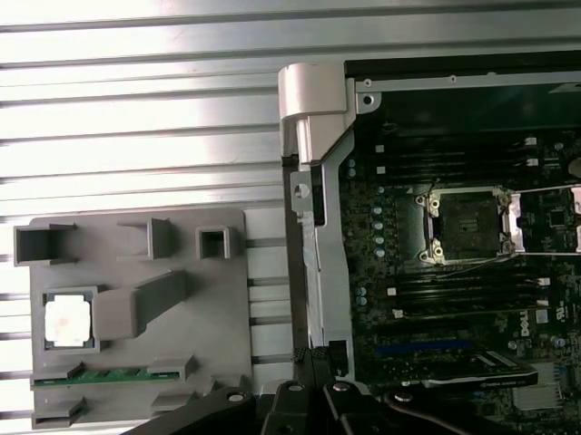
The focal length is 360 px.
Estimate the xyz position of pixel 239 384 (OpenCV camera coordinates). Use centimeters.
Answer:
(-4.9, 16.2, 35.5)

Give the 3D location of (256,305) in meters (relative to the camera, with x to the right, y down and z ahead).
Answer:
(-0.033, 0.087, 0.369)

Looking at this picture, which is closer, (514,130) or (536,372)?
(536,372)

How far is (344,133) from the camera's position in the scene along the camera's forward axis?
211 millimetres

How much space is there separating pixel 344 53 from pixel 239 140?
14.4 centimetres

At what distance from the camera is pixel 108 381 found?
13.07 inches

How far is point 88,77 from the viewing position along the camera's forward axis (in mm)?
374

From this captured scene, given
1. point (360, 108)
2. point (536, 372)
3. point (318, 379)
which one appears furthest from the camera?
point (536, 372)

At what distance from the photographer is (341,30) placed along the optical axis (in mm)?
380

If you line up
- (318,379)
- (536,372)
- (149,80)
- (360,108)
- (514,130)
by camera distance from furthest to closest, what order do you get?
(149,80), (514,130), (536,372), (360,108), (318,379)

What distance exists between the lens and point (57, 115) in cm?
37.2

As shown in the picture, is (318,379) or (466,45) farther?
(466,45)

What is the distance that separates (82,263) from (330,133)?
0.969ft

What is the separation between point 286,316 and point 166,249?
13.8cm

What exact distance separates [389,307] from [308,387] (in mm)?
258

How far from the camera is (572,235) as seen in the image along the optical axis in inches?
14.04

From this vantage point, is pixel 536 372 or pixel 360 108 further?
pixel 536 372

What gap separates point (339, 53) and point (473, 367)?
326 millimetres

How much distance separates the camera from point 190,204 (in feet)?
1.217

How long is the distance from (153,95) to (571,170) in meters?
0.430

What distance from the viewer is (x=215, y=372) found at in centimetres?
36.1

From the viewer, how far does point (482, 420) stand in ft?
0.300

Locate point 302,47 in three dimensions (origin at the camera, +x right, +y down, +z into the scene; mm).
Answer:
(15, -184, 379)
